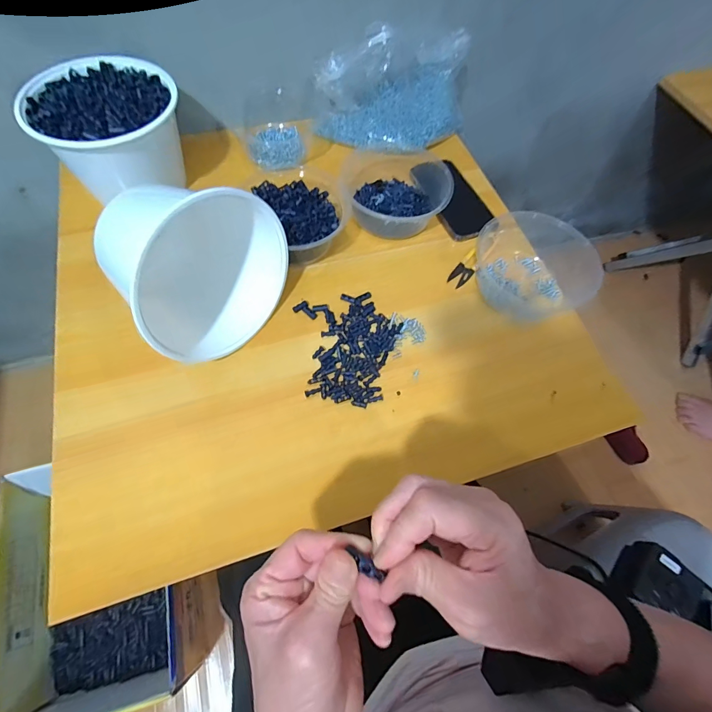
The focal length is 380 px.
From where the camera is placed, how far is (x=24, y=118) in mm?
408

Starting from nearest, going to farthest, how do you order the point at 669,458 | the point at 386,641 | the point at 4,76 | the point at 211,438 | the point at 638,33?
1. the point at 386,641
2. the point at 211,438
3. the point at 4,76
4. the point at 638,33
5. the point at 669,458

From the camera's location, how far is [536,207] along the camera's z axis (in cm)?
101.0

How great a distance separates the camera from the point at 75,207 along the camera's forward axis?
491 millimetres

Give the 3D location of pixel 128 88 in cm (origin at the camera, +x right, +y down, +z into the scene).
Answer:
(-27.1, -31.8, 44.9)

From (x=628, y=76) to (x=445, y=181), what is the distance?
668mm

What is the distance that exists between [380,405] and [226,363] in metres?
0.177

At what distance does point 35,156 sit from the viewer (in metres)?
0.545

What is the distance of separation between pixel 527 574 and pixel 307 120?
25.01 inches

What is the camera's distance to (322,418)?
395 millimetres

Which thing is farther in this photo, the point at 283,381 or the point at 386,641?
the point at 283,381

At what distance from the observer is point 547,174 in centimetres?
97.8

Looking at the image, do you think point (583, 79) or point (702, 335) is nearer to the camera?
point (583, 79)

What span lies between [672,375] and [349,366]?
108.3 centimetres

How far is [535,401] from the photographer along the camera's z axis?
1.398ft

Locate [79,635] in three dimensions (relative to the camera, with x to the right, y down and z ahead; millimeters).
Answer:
(-478, 483, 655)

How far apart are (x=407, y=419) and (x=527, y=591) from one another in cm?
21.9

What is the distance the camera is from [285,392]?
40.7 cm

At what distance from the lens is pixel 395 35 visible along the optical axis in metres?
0.537

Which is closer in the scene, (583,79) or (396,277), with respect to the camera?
(396,277)

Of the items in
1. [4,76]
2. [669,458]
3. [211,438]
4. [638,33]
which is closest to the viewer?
[211,438]

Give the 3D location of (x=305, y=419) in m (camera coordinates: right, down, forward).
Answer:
(-0.052, 0.065, 0.394)

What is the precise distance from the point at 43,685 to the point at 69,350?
617mm
